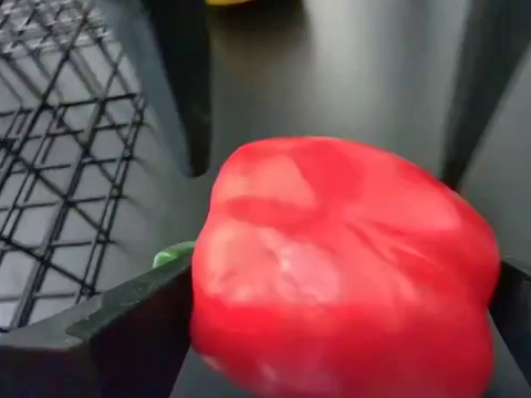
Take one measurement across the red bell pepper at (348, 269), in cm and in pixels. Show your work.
True span ≈ 7.2 cm
Opposite edges: (192, 264), (496, 274)
Apparent span = sqrt((496 - 192)^2 + (274 - 264)^2) = 304 px
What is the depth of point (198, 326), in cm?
8.0
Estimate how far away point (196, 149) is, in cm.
10.8
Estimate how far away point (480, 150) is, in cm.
17.0
